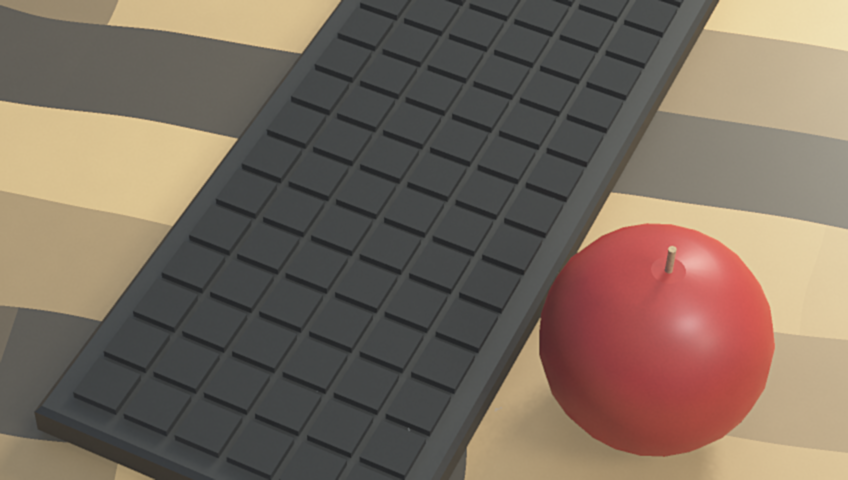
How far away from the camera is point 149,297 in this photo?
70.0cm

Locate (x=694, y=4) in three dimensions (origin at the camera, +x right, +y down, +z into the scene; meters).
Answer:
(0.106, -0.092, 0.807)

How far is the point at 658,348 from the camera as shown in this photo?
63.4 cm

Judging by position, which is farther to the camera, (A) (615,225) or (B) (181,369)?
(A) (615,225)

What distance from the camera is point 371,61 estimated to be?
781mm

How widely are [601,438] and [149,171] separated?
20.7 centimetres

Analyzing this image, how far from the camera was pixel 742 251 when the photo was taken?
743 millimetres

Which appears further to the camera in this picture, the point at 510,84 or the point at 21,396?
the point at 510,84

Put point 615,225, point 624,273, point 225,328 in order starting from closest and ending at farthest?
point 624,273 < point 225,328 < point 615,225

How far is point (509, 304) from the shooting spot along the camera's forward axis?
0.706m

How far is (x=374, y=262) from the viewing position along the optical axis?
2.345ft

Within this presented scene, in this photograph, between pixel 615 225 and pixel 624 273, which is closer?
pixel 624 273

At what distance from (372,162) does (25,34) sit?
0.159 meters

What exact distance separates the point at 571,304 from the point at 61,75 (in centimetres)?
24.8

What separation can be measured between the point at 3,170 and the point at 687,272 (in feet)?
0.871

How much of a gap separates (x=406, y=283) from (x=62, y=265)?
124mm

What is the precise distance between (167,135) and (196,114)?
1.5 cm

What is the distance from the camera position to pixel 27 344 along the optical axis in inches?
27.83

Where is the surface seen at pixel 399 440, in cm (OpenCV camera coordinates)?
(-0.8, 6.5, 66.4)

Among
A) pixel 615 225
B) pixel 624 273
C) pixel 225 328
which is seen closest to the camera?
pixel 624 273

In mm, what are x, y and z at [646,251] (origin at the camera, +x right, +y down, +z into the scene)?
(70, 4, 651)

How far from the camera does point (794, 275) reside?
0.736 metres

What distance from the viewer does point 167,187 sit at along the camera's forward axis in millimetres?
756
